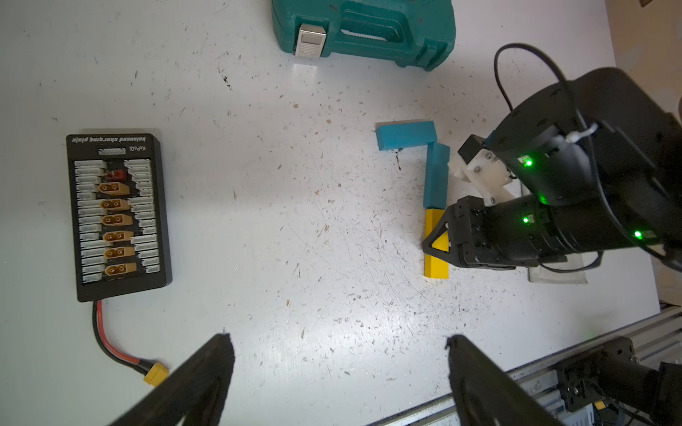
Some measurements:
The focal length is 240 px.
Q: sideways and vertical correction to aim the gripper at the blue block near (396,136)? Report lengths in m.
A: 0.079m to the right, then 0.025m up.
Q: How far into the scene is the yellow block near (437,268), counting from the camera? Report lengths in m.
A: 0.332m.
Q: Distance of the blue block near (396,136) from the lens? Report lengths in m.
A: 0.331m.
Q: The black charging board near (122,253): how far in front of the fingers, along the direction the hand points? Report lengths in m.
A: 0.114m.
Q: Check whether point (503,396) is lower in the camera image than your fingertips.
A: Yes.
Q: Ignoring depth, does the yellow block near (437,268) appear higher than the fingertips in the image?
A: Yes.
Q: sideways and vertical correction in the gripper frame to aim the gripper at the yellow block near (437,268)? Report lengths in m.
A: 0.135m to the right, then 0.128m down.
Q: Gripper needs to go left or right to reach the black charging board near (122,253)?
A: Left.
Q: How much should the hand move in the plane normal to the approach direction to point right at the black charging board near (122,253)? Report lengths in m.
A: 0.197m to the left, then 0.041m down.
